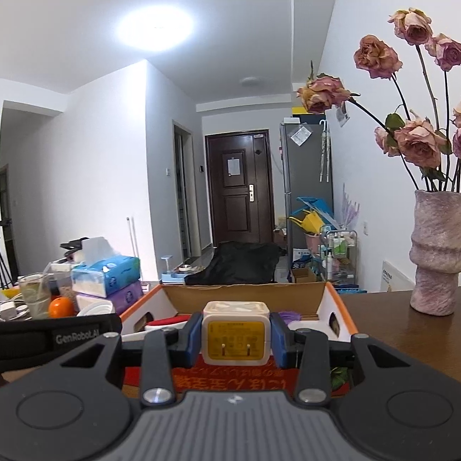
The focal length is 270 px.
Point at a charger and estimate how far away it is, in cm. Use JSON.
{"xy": [234, 333], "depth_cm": 12.7}
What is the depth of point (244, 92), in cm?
375.9
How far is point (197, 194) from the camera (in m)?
4.26
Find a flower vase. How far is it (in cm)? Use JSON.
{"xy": [439, 255], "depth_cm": 37.5}
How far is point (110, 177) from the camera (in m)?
2.70
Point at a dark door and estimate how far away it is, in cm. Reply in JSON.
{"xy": [239, 188], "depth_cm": 469.5}
